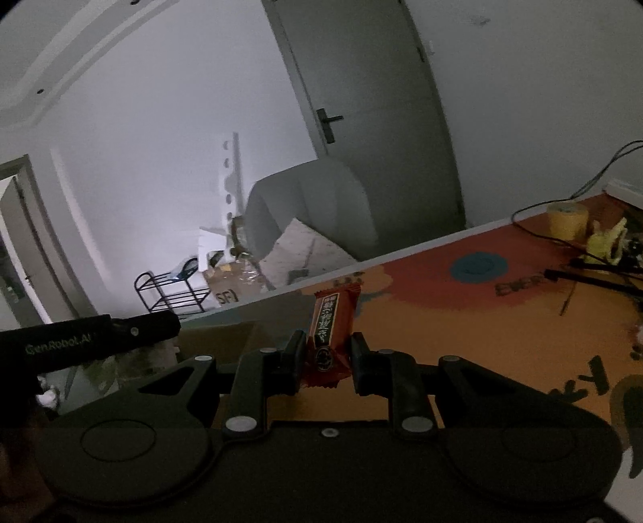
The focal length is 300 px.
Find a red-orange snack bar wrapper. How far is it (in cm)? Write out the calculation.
Position in the image: (330, 330)
Endpoints: (308, 332), (349, 337)
Size in pixels = sqrt((349 - 308)^2 + (337 - 332)^2) = 41 px
Actual size ≈ 1.8 cm
Distance from the camera = focal length * actual size / size in pixels = 300 * 1.8 / 41 = 13.2 cm
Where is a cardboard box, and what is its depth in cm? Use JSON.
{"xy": [225, 338], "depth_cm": 30.3}
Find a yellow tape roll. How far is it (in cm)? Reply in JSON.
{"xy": [567, 219], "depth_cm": 35.8}
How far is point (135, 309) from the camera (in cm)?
230.4
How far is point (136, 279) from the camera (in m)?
2.005
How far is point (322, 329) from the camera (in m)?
0.130
